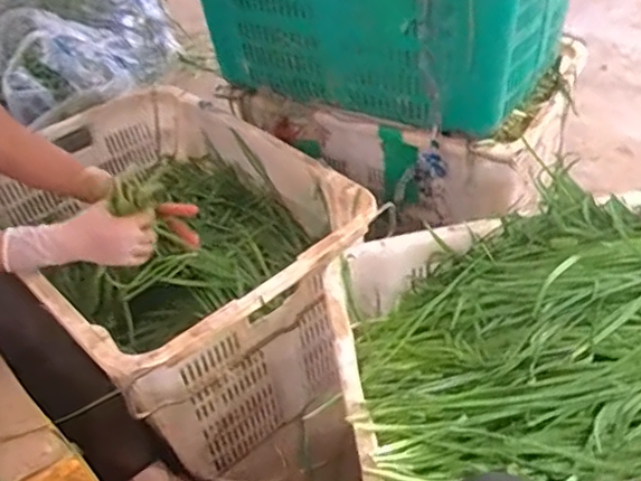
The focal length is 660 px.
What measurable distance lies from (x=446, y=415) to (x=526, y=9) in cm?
67.7

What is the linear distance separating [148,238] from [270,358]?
268 mm

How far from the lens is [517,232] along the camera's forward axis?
99.7 centimetres

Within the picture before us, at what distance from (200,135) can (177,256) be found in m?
0.42

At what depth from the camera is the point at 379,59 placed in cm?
119.3

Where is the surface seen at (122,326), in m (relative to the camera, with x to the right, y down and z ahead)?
(-0.324, 0.142, 1.122)

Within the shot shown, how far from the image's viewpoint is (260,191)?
1331 millimetres

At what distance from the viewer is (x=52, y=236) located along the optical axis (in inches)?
39.41

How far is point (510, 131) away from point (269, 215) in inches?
19.20

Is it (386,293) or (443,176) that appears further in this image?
(443,176)

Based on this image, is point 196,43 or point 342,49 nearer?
point 342,49

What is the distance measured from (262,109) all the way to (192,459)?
718 millimetres

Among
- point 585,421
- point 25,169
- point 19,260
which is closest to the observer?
point 585,421

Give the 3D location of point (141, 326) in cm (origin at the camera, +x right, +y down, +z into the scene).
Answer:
(-31.7, 15.4, 121.3)

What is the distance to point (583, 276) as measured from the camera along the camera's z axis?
0.91 metres

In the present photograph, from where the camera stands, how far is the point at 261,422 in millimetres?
1106

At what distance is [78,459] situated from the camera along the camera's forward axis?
839 mm

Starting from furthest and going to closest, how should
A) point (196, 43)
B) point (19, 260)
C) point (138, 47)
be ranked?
1. point (196, 43)
2. point (138, 47)
3. point (19, 260)

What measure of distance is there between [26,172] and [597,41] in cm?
197.4

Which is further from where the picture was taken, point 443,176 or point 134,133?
point 134,133

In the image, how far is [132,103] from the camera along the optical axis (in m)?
1.49

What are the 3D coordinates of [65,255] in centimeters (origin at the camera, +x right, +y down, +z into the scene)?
(-37.2, 2.4, 101.8)

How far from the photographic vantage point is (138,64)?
205.0cm
